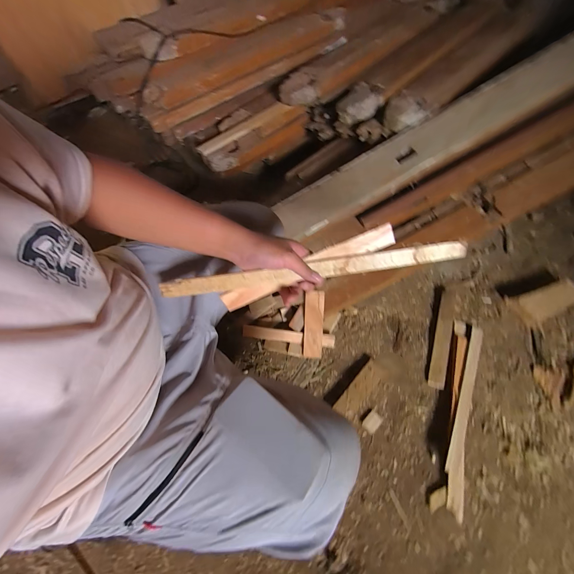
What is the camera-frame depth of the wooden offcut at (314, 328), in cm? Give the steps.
Edge pixels: (314, 290), (312, 358)
Real size across the line of sight: about 19.9 cm
Apparent size = sqrt((314 - 312)^2 + (358 - 290)^2) = 68 px
Focal length: about 270 px
Depth = focal length * real size / apparent size = 270 * 19.9 / 68 = 79.0 cm
